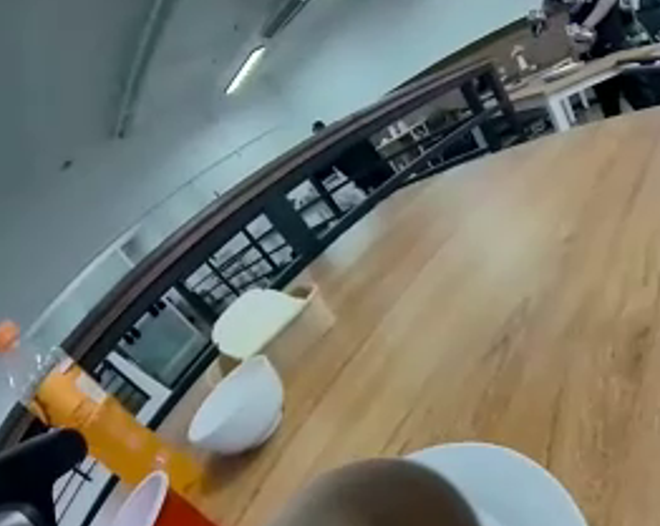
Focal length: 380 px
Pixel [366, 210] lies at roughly 46.7 inches from the camera.
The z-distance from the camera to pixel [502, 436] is 6.4 inches.
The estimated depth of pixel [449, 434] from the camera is 7.5 inches.
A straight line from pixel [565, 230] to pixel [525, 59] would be 216.2 inches long.
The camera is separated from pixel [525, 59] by 180.6 inches.
